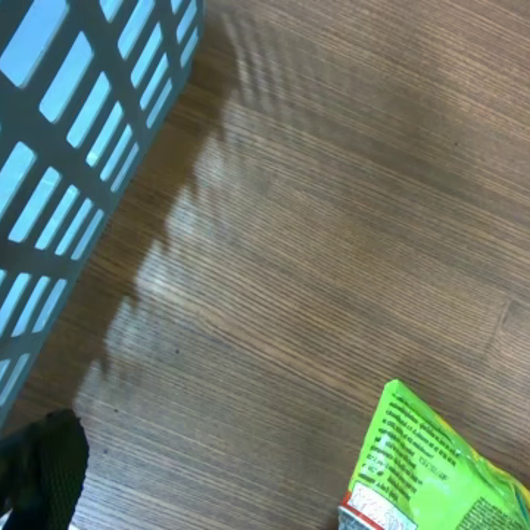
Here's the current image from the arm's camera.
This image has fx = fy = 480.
Prompt: Quick one: depth of the green packet seen at (424, 485)? Use centimetres. A rough figure will do. Answer in a sentence.
Response: Looking through the camera, the green packet seen at (424, 485) is about 25 centimeters away.

Prompt: Across and up/down, how far is the green packet seen at (424, 485) from where the TCP is pointing? Use centimetres. A rough figure will do. Answer in a sentence.
Response: You point straight at the green packet seen at (424, 485) after moving 5 centimeters right and 14 centimeters down.

